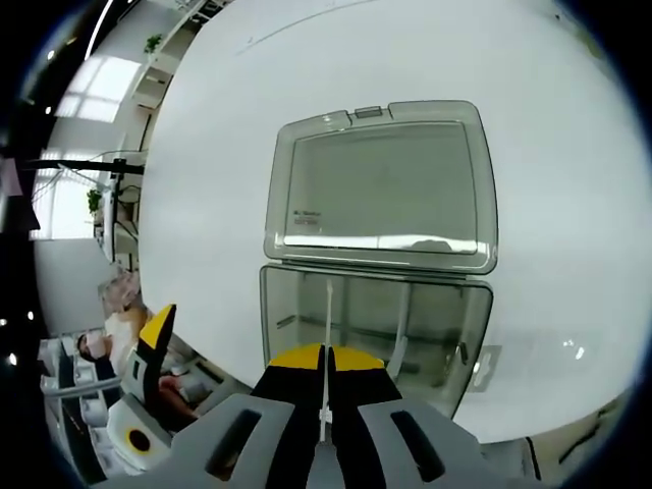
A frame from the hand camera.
The spot at pixel 175,322 vs the spot at pixel 271,357, which is nearer the lens?
Answer: spot at pixel 271,357
The spot at pixel 505,292 vs the spot at pixel 202,229, which is nearer the lens?
Answer: spot at pixel 505,292
The spot at pixel 332,290 vs the spot at pixel 211,175, which is nearer the lens?
Answer: spot at pixel 332,290
Report the depth value at the spot at pixel 388,267. In cm, please.
Answer: 12.4
Compute the norm of the vector from the spot at pixel 175,322 to the spot at pixel 211,175. In cm, please.
Answer: 31.7
What's the length of the vector from the spot at pixel 271,357 to the spot at pixel 202,229? In cm, please.
Answer: 21.3
